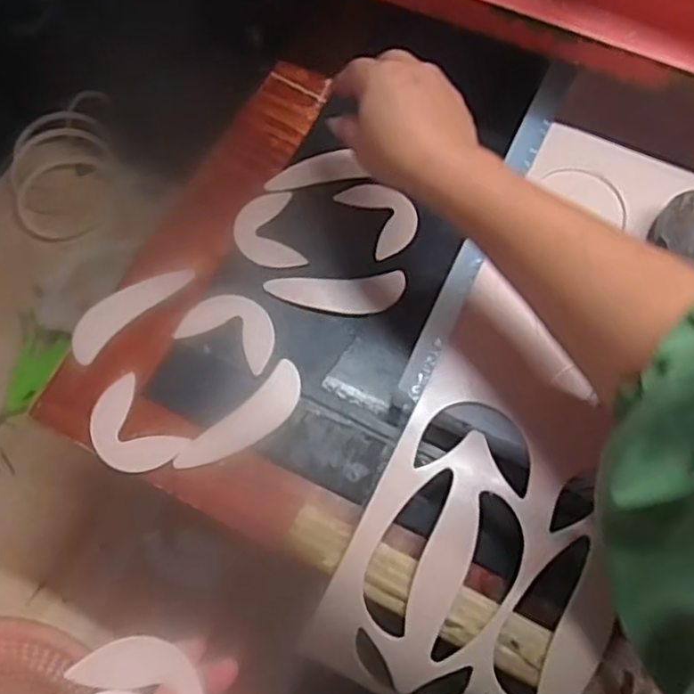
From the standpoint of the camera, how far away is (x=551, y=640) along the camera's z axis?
393mm

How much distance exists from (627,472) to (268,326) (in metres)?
0.258

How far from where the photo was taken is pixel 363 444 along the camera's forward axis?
449mm

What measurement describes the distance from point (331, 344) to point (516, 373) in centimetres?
12.9

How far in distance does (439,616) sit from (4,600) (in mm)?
469

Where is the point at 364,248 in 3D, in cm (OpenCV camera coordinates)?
(1.4, -7.7, 51.8)

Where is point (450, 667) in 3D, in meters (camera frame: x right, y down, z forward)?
(0.060, 0.188, 0.401)

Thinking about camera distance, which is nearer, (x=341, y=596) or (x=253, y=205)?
(x=341, y=596)

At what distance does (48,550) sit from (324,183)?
46.2 cm

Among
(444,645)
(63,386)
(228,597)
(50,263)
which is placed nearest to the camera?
(444,645)

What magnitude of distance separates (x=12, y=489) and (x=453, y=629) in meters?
0.505

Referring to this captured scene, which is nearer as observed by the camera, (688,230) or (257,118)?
(688,230)

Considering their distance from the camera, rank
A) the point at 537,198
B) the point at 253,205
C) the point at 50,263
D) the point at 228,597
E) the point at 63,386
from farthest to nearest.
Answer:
the point at 50,263, the point at 228,597, the point at 253,205, the point at 63,386, the point at 537,198

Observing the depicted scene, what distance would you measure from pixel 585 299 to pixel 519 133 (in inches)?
10.01

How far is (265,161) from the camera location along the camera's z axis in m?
0.537

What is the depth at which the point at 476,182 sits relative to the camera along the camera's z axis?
1.213ft

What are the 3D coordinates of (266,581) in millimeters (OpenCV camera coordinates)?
(-77, 224, 642)

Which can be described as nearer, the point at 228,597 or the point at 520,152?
the point at 520,152

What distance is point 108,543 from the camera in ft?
2.214

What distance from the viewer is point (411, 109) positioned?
39.2 cm

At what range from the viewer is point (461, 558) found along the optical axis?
0.401 metres

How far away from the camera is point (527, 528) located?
40.4 cm

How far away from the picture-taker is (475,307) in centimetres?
45.8
